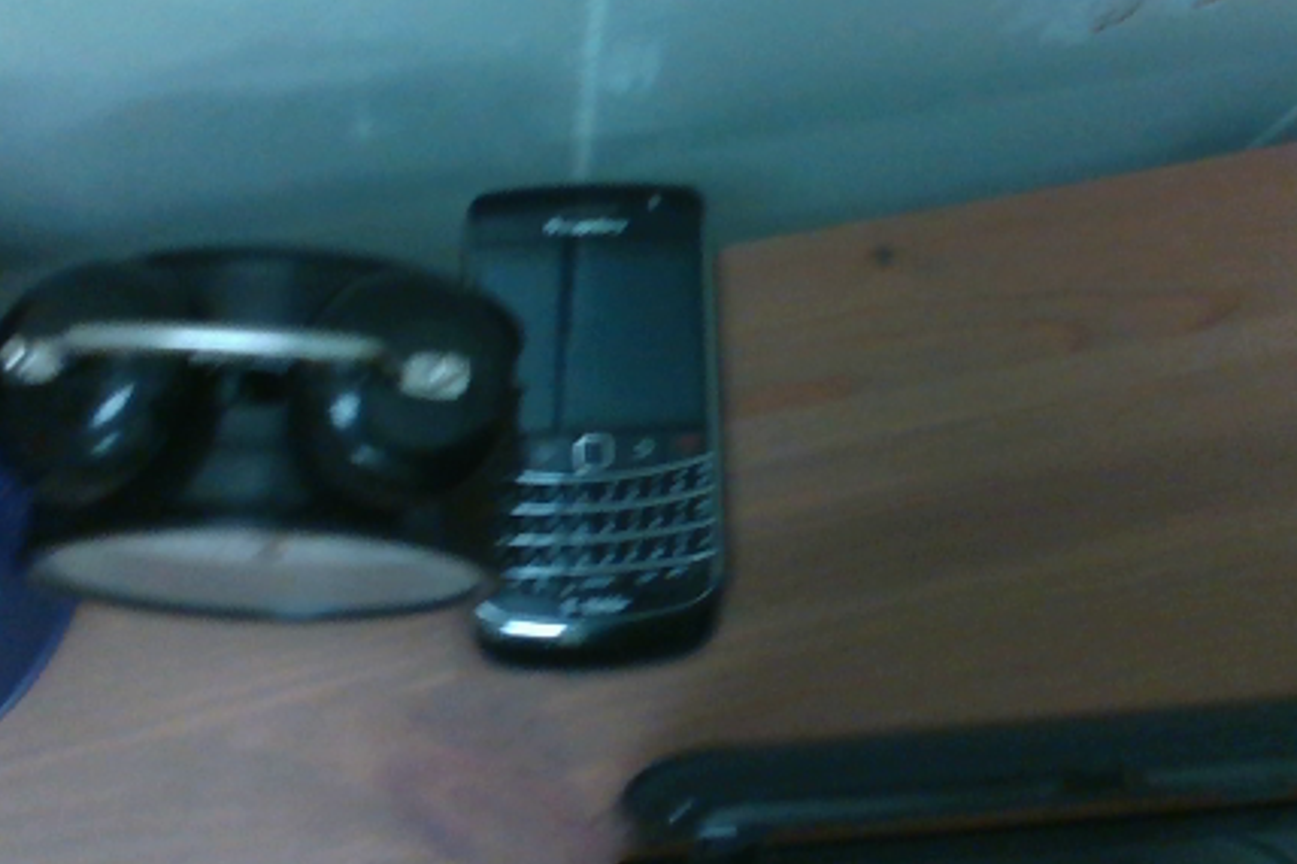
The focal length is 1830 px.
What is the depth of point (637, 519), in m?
0.429
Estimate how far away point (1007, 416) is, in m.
0.456
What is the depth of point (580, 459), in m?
0.429
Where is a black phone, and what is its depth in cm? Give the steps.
Pixel: (595, 413)
Edge pixels: (588, 186), (604, 646)
Apparent span = √((604 - 588)² + (646 - 186)²) = 460 px
Physical span ≈ 11.0 cm
Depth = focal length · physical span / apparent span = 1830 · 11.0 / 460 = 43.8 cm
